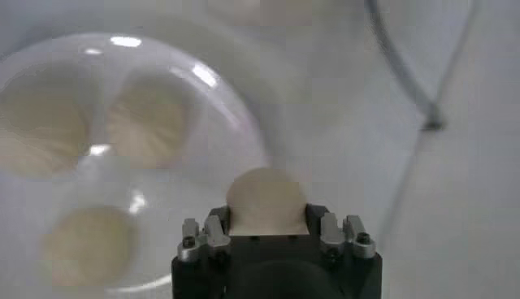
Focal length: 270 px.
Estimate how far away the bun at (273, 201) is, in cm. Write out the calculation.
True size ≈ 6.9 cm
Opposite edges: (227, 203), (306, 200)
Size in pixels = √((306 - 227)² + (203 - 200)²) = 79 px
Distance = focal length · true size / size in pixels = 270 · 6.9 / 79 = 23.6 cm
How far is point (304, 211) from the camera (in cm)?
23.1
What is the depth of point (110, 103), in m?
0.282
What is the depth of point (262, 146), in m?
0.325
